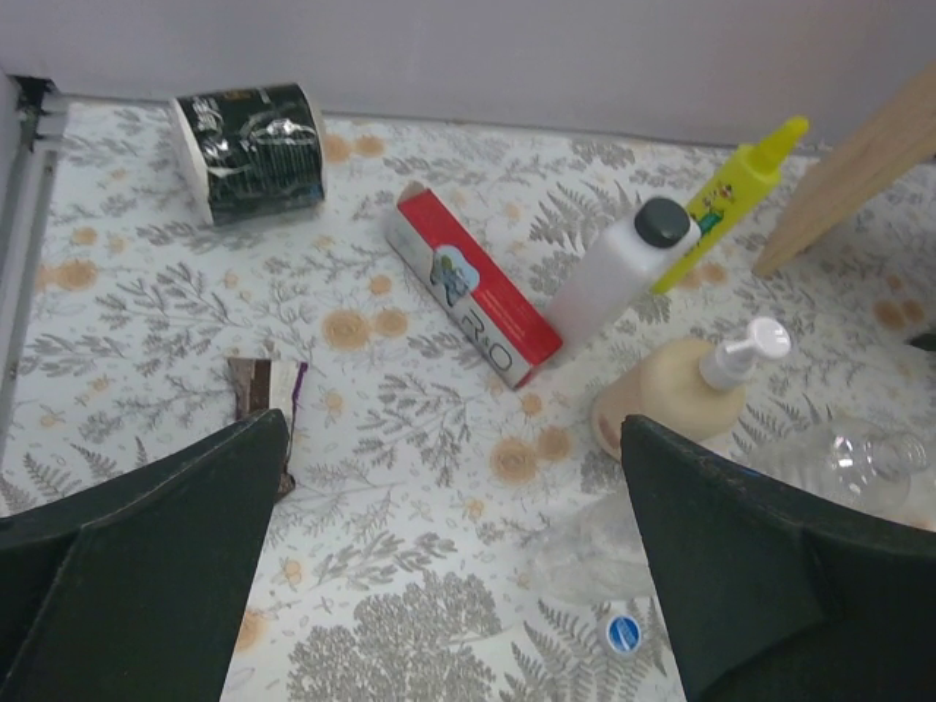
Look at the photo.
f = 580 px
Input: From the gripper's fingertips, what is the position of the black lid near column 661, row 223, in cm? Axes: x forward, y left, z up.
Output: (23.4, -13.9, 10.7)
